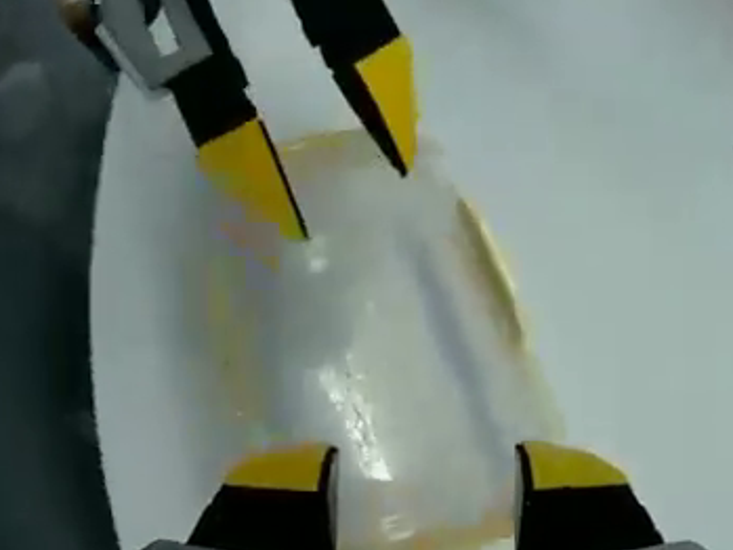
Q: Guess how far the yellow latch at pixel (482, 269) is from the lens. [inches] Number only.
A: 10.1
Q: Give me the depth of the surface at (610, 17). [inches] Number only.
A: 16.8
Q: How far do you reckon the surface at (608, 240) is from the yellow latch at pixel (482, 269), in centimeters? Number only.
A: 9.7
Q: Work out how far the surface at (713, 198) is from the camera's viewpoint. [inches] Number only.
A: 11.5
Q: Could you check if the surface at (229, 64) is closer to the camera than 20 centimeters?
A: Yes
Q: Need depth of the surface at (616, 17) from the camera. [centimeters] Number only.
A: 43.1
